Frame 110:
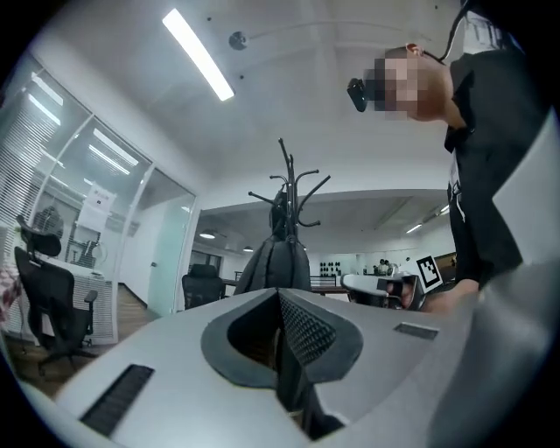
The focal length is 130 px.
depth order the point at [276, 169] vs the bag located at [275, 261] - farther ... The point at [276, 169].
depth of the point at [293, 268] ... 0.4 metres.
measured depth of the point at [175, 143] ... 1.6 metres.
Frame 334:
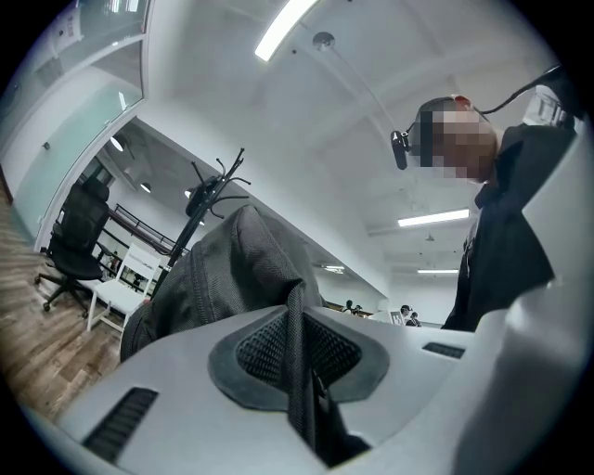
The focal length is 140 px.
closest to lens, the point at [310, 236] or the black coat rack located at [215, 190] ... The black coat rack located at [215, 190].
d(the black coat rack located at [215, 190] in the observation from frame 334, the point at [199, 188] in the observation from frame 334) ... 0.1 metres.
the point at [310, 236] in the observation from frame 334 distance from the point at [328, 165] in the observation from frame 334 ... 1.6 metres.
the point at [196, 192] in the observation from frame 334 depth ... 0.6 metres.
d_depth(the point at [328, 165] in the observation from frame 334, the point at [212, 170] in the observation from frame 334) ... 1.0 metres.
